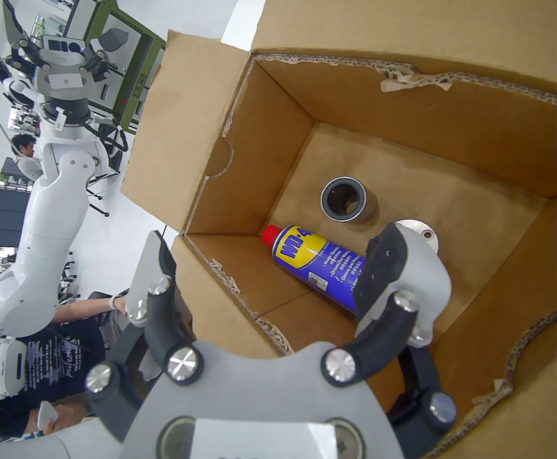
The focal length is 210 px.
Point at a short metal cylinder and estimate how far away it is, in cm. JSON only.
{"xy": [346, 201], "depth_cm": 27.8}
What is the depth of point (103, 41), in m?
0.260
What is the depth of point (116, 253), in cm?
219.8
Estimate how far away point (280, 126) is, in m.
0.285
